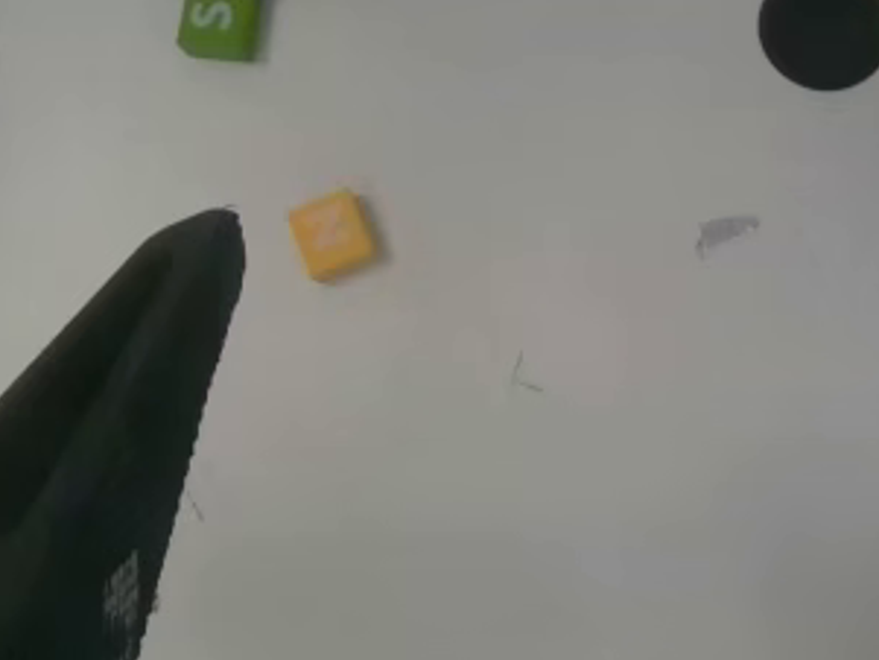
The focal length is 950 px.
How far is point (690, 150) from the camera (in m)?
0.414
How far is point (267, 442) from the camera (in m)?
0.399
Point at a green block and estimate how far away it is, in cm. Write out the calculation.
Location: (220, 16)
Edge pixels: (183, 17), (259, 24)
Size in pixels = √((259 - 183)² + (24 - 17)²) = 76 px
True size ≈ 3.3 cm
Distance from the camera = focal length · true size / size in pixels = 950 · 3.3 / 76 = 41.2 cm
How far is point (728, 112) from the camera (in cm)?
41.6
